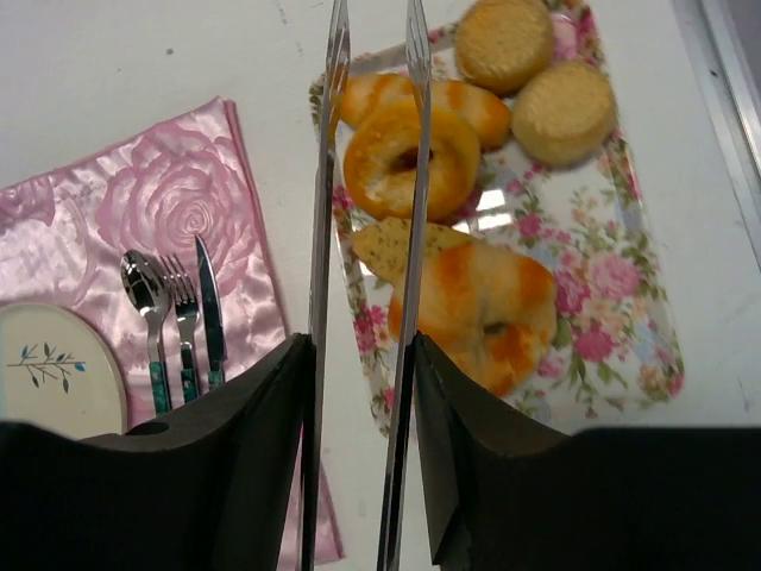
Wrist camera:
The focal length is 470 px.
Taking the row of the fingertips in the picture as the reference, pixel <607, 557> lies below it.
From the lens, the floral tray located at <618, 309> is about 32 cm away.
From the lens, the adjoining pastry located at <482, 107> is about 32 cm away.
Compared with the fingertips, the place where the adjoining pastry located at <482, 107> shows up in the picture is higher.
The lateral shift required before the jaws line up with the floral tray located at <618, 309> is 17 cm right.
